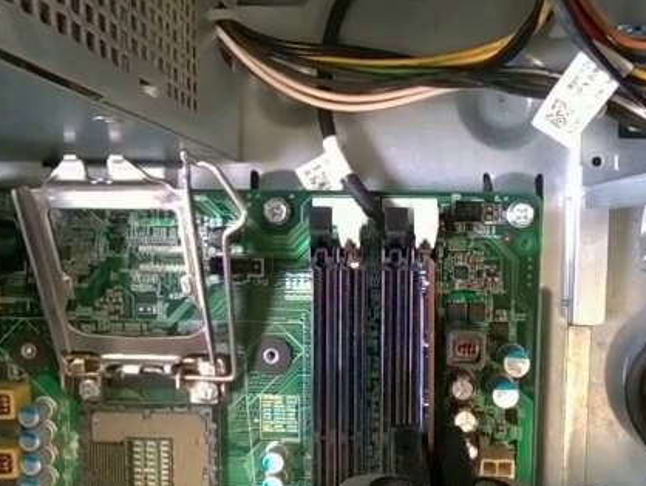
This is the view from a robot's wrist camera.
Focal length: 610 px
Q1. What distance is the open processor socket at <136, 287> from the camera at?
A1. about 19.0 centimetres

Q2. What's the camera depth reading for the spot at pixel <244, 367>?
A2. about 18.7 centimetres

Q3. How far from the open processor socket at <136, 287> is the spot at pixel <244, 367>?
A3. about 4.1 centimetres

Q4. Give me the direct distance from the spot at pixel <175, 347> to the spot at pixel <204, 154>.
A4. about 5.7 centimetres

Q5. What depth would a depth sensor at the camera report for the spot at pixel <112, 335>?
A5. about 19.0 centimetres

